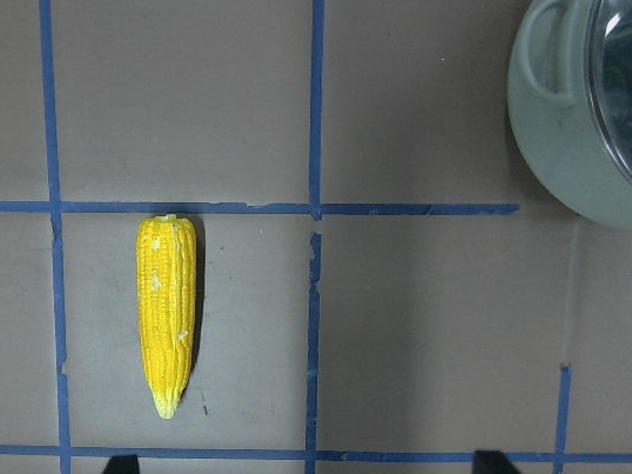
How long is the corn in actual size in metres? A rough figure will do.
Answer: 0.18
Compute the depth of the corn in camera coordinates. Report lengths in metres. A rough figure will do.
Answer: 0.45
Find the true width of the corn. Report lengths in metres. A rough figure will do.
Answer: 0.05
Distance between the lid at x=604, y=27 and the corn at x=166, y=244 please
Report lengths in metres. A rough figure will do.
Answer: 0.34
